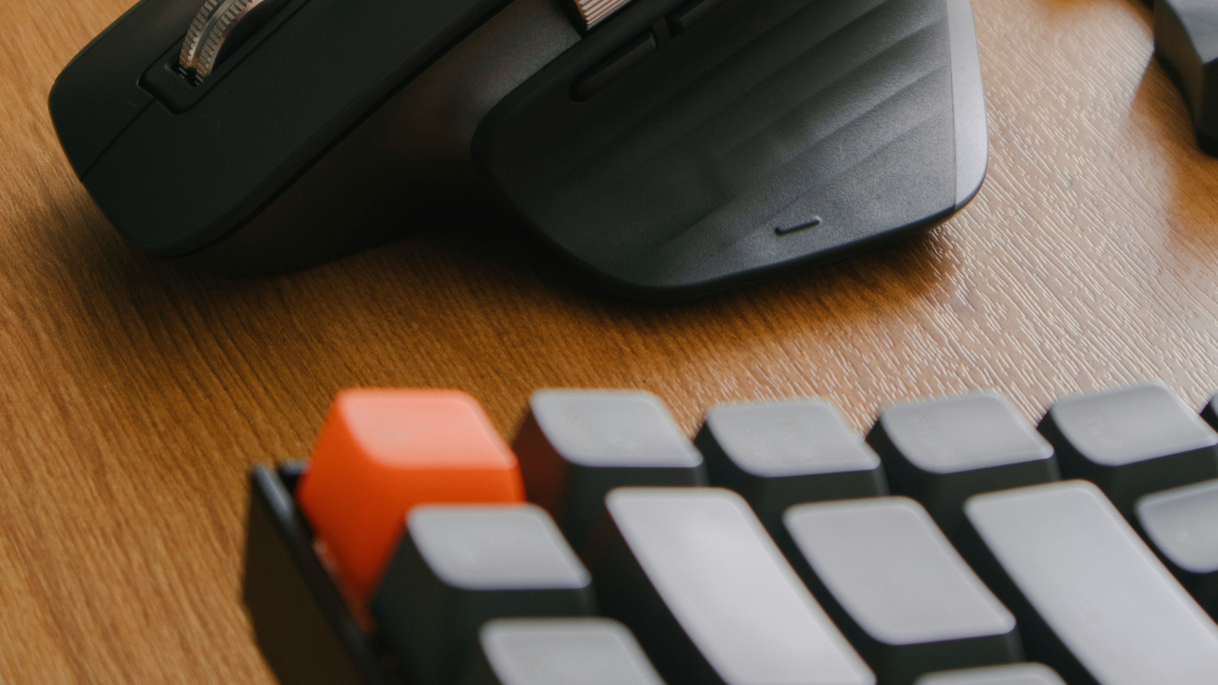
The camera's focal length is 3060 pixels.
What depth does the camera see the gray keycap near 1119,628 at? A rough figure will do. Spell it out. thirty-two centimetres
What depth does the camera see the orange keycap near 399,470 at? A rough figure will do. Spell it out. thirty-one centimetres
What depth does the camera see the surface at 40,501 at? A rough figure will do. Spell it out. thirty-eight centimetres
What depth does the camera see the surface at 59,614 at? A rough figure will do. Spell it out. thirty-six centimetres
